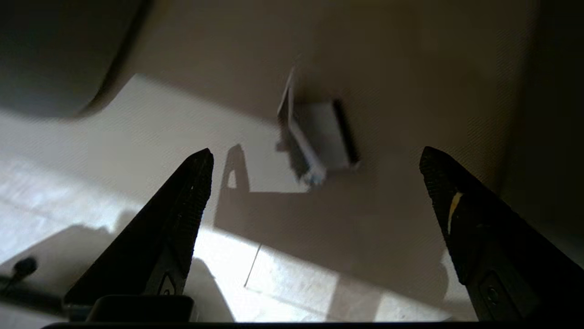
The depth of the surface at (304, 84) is 176 millimetres.
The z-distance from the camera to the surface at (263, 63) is 176 millimetres.
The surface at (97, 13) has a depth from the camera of 135 millimetres.
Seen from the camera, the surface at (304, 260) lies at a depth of 165 millimetres.
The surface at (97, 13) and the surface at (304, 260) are 158 millimetres apart.
